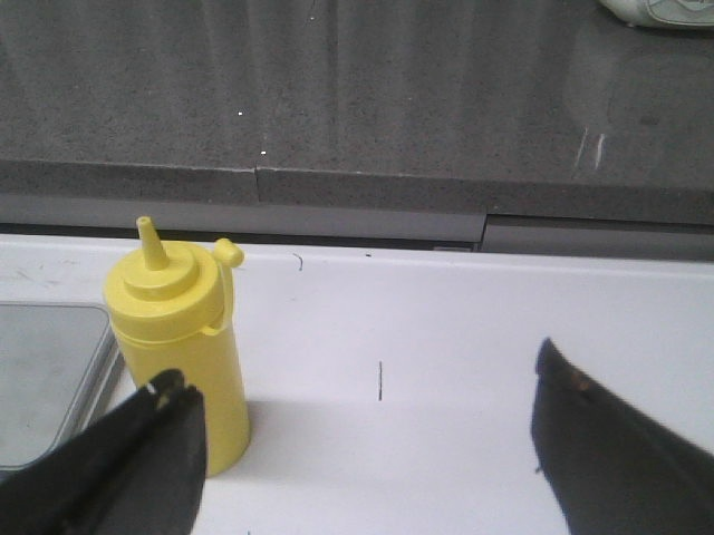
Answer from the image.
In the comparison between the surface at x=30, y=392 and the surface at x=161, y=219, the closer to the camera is the surface at x=30, y=392.
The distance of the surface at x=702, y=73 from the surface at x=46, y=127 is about 0.767 m.
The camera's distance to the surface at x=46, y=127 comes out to 0.550 m.
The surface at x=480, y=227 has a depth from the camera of 0.550 m.
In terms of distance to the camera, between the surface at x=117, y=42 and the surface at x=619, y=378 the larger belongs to the surface at x=117, y=42.
